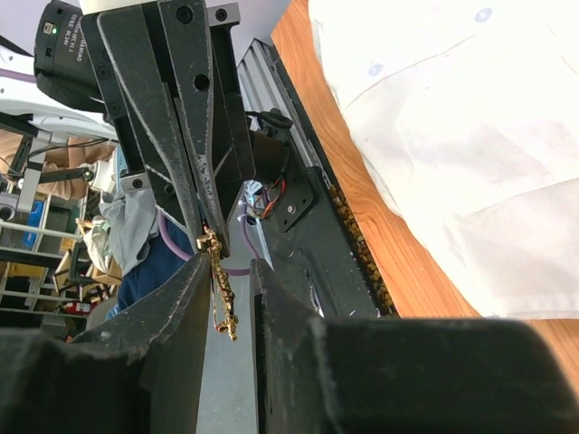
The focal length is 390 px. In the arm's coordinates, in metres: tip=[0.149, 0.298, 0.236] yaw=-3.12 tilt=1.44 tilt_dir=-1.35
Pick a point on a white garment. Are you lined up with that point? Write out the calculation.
White garment: at (481, 85)
Spot straight below the gripper: (475, 313)
Gap right in the image ≈ 0.042 m
Gap up in the image ≈ 0.158 m
Image right, in the arm's axes = (cos(yaw), sin(yaw)) = (cos(-3.12), sin(-3.12)) = (-1.000, -0.022)
Image up, in the arm's axes = (-sin(yaw), cos(yaw)) = (0.022, -1.000)
Move = gap right × image right + gap up × image up = 0.042 × (-1.000, -0.022) + 0.158 × (0.022, -1.000) = (-0.039, -0.159) m
Goal = tip + move = (0.149, 0.298) + (-0.039, -0.159) = (0.110, 0.139) m
Length of the move = √((-0.039)² + (-0.159)²) = 0.164 m
Lined up (within 0.02 m)? 0.164 ≥ 0.02, so no
